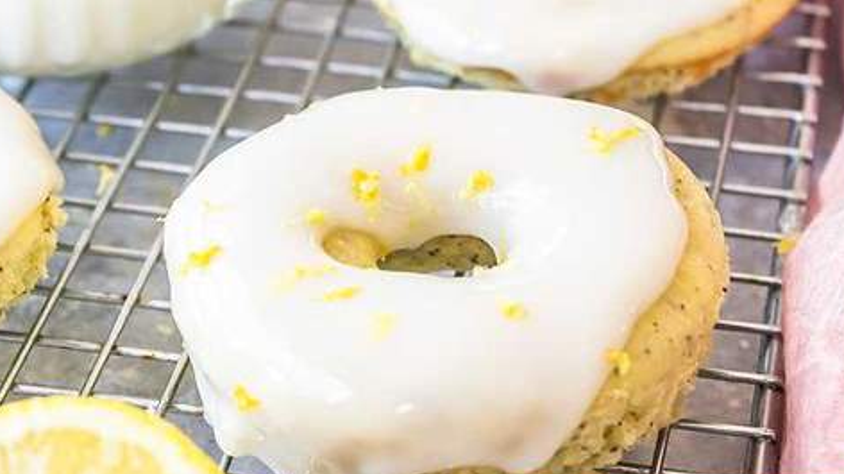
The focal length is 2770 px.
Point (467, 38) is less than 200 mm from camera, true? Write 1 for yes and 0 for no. 0
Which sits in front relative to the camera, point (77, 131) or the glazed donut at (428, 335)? The glazed donut at (428, 335)
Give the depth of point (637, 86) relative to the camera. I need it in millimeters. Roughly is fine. 456 mm
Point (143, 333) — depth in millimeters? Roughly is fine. 432 mm
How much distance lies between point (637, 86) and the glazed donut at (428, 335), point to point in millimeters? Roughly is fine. 91 mm
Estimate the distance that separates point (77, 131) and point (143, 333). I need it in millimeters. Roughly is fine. 49 mm
